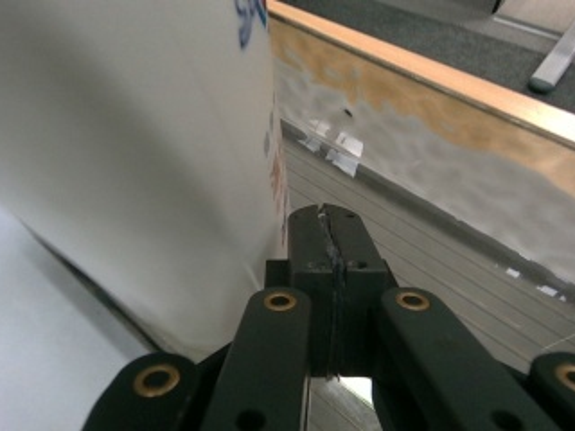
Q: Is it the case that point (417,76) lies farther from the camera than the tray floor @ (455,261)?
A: no
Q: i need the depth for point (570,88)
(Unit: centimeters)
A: The depth is 114.6 cm.
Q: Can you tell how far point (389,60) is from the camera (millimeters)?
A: I'd estimate 177 mm.
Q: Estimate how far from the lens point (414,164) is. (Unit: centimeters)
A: Its depth is about 21.2 cm.
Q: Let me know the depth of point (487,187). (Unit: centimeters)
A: Depth: 18.9 cm.
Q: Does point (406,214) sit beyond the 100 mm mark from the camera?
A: yes
